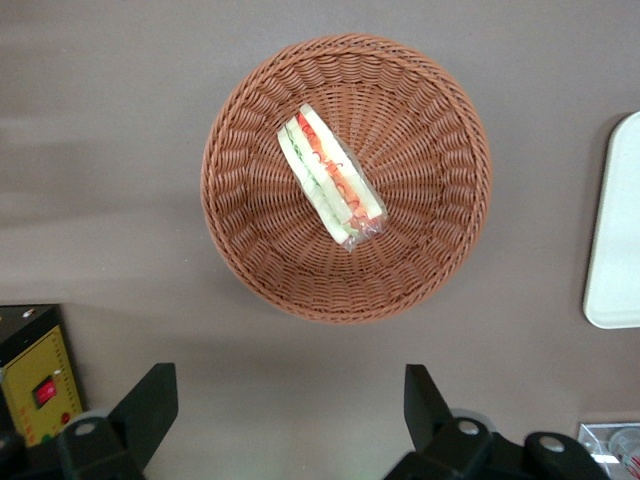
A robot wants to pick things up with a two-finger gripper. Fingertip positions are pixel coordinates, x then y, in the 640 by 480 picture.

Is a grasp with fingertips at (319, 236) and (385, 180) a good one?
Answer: Yes

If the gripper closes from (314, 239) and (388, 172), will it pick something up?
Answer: Yes

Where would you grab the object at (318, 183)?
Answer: [[313, 229], [378, 167]]

